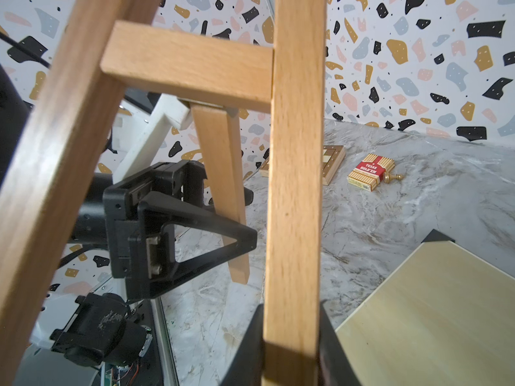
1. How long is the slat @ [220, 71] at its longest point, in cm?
around 6.2 cm
